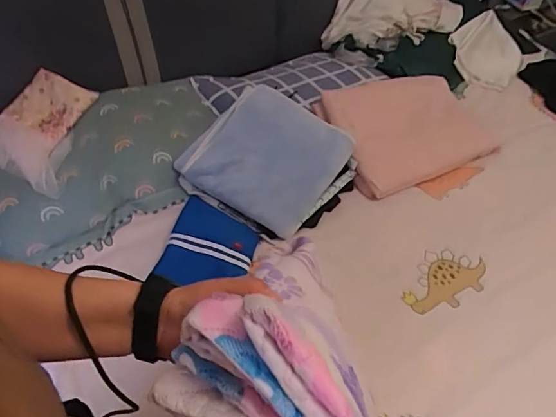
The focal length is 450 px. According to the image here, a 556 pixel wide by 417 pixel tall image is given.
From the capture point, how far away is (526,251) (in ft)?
3.510

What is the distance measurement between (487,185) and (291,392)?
1.098 m

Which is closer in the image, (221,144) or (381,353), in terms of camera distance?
(381,353)

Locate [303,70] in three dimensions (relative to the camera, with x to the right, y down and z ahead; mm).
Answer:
(79, -431, 1414)

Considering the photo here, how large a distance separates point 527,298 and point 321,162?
55.6 centimetres

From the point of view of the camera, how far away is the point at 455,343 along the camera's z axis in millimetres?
929

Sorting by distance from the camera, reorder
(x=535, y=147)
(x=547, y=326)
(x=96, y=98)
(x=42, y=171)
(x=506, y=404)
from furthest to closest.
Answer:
(x=535, y=147) → (x=96, y=98) → (x=42, y=171) → (x=547, y=326) → (x=506, y=404)

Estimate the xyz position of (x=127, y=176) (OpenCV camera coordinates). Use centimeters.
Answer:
(-36.8, -7.8, 110.9)

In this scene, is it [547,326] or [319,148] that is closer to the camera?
[547,326]

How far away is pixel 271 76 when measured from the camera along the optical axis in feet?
4.560

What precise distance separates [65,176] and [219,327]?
2.997 feet

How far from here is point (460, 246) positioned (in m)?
1.082

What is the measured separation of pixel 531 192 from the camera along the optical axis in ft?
3.966

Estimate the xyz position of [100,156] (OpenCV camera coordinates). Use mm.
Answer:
(-434, -128, 1105)

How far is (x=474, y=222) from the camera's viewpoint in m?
1.130

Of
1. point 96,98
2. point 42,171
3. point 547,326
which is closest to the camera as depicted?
point 547,326

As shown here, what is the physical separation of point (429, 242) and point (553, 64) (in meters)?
0.885

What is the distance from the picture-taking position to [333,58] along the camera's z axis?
55.97 inches

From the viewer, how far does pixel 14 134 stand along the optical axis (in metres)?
1.110

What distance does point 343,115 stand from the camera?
1.266 metres

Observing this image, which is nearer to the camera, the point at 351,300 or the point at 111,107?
the point at 351,300

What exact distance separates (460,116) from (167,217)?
2.938 feet

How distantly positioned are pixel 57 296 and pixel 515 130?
1.332m
